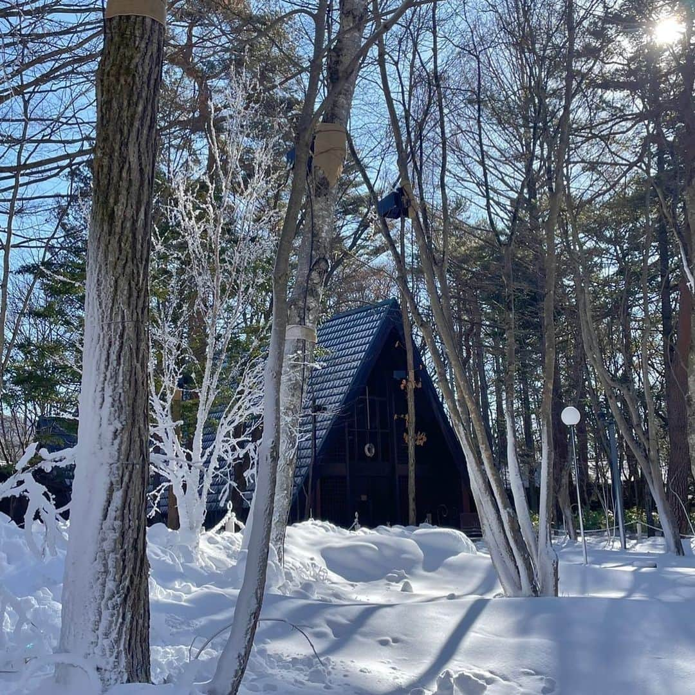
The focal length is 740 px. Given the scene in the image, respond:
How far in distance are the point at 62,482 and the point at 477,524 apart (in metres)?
8.09

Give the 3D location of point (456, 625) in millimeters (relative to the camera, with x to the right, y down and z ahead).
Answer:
(543, 1383, 3664)

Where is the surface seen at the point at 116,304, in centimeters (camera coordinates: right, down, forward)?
(-85, -16, 271)

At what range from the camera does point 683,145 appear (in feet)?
26.5

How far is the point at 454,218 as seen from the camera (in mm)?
11750

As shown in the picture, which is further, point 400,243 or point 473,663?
point 400,243

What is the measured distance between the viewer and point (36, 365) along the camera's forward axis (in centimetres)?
1088

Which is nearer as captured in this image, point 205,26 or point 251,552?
point 251,552

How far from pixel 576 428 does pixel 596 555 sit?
8909 mm

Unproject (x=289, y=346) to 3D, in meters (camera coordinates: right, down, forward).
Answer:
(-0.48, -0.01, 6.02)

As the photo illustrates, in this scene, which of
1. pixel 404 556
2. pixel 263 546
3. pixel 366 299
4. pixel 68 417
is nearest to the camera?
pixel 263 546

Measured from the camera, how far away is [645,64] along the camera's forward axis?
832 centimetres

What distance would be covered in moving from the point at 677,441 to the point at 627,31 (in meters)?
7.49

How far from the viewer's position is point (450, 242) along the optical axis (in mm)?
13742

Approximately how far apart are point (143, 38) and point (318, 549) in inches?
195

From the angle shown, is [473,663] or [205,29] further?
[205,29]

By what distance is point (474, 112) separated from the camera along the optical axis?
755 centimetres

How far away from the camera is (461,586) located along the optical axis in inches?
238

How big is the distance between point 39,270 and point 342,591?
6.75 m

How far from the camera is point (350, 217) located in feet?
50.6

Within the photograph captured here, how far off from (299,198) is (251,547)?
1.36m

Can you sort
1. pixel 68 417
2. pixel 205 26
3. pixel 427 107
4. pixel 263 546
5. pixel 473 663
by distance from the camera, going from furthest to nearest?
1. pixel 68 417
2. pixel 427 107
3. pixel 205 26
4. pixel 473 663
5. pixel 263 546

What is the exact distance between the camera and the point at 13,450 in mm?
19812
